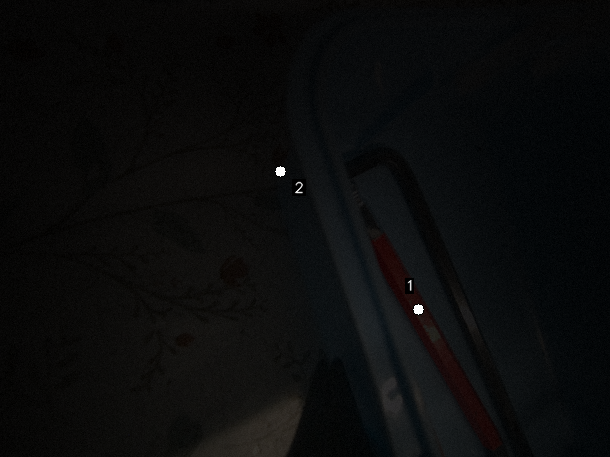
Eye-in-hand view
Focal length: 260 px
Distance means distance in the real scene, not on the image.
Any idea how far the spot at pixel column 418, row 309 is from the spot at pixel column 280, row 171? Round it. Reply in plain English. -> My estimate is 9 cm.
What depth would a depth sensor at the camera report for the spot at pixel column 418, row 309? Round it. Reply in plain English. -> Approximately 12 cm.
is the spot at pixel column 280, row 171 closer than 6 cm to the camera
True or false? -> false
